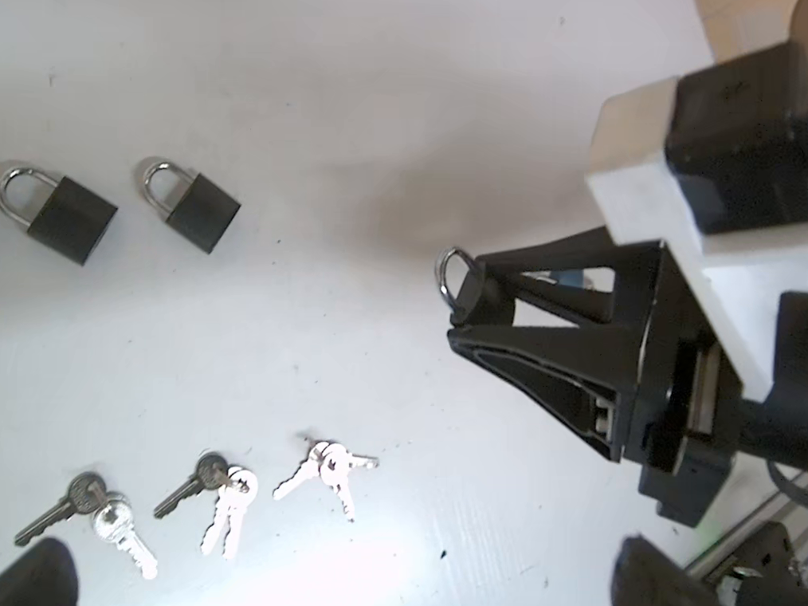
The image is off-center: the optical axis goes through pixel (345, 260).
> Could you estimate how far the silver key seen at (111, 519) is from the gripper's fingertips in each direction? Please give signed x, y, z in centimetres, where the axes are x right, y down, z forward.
(-10.9, 6.0, 15.4)
